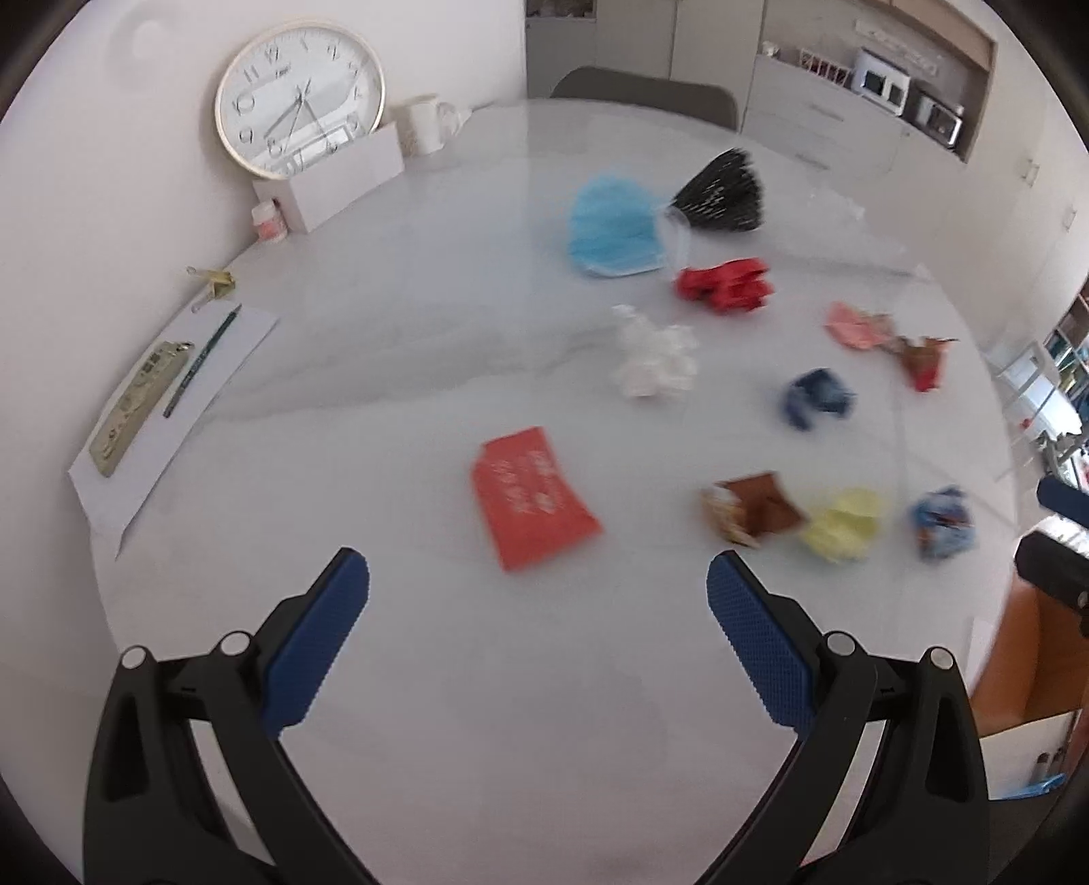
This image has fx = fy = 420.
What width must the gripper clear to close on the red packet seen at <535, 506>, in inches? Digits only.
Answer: 2
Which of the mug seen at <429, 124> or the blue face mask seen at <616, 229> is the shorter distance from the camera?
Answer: blue face mask
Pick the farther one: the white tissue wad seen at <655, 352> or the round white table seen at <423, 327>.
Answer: round white table
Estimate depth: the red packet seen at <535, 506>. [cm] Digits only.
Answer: 23
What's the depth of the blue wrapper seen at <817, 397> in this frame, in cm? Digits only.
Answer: 27
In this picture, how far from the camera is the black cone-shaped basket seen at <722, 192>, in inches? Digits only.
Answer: 14
